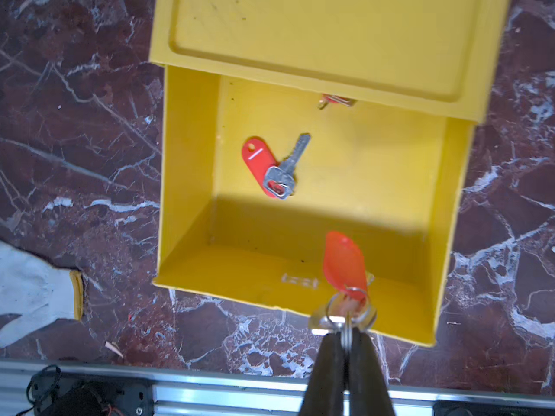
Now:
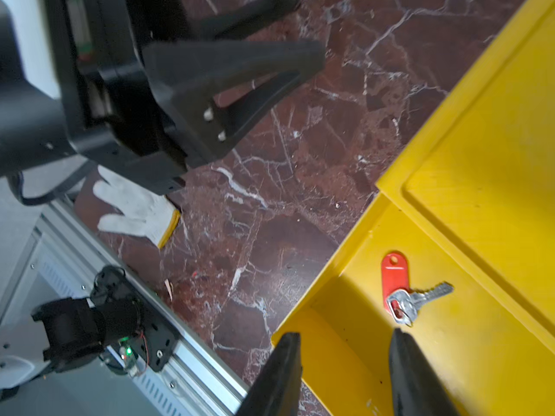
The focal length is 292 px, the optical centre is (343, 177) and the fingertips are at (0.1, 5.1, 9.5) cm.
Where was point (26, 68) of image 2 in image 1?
out of view
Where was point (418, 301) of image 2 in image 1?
[288, 167]
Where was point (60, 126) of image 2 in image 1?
out of view
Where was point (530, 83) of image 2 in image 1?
out of view
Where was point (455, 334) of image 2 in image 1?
[333, 174]
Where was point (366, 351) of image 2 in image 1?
[276, 245]
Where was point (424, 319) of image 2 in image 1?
[302, 179]
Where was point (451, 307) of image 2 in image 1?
[318, 153]
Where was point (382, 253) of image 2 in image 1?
[239, 149]
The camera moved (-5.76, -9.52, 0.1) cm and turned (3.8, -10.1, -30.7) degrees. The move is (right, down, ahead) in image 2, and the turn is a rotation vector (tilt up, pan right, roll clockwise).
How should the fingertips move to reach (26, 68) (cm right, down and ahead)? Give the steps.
Same point in image 1: out of view, so can't triangulate
Depth by eye ≈ 10.6 cm
Right of the camera ≈ -11.6 cm
Down from the camera ≈ -3.7 cm
Offset = (right, down, depth) - fingertips = (-11.6, -3.7, 10.6) - (0.1, 5.1, 9.5) = (-11.7, -8.8, 1.1) cm
Is that point where the fingertips would close? no
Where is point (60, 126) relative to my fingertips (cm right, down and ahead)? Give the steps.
Same point in image 1: out of view, so can't triangulate
Depth by eye ≈ 11.7 cm
Right of the camera ≈ -11.4 cm
Down from the camera ≈ -1.9 cm
Offset = (right, down, depth) - fingertips = (-11.4, -1.9, 11.7) - (0.1, 5.1, 9.5) = (-11.5, -7.0, 2.2) cm
Is that point where the fingertips would close? no
